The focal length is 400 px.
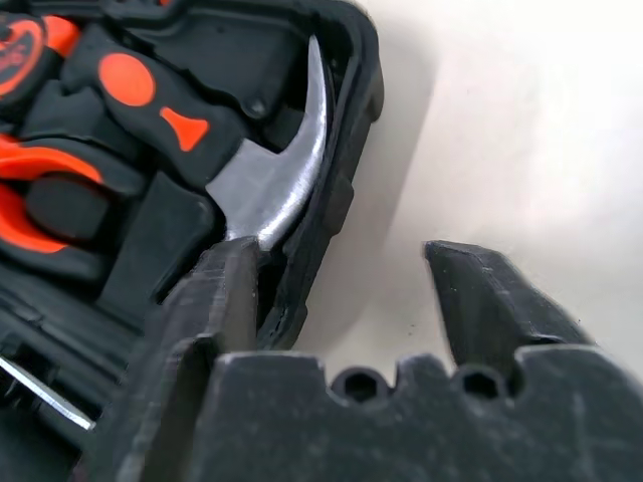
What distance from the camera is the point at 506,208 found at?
0.414 feet

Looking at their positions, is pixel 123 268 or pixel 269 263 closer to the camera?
pixel 269 263

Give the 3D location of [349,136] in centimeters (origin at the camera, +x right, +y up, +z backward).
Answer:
(1.0, 3.2, -12.1)

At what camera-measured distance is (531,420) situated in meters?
0.054

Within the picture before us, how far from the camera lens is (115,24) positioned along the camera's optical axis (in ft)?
0.569

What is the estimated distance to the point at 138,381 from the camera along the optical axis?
2.62 inches

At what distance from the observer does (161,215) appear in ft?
0.484

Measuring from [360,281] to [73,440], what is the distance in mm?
119

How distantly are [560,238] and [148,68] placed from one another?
16.1 cm

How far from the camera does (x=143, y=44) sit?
0.170 metres

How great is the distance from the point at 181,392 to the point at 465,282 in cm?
6.4

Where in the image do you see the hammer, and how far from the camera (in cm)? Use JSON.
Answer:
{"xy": [276, 181], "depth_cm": 12.8}

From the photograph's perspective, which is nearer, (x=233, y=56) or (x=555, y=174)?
(x=555, y=174)

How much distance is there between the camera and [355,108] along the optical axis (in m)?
0.122

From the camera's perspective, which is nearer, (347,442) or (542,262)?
(347,442)

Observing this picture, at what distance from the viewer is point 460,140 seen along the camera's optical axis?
0.444ft

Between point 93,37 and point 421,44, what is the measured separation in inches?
5.56

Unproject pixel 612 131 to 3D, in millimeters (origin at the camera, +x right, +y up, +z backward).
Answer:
(92, 34, -122)
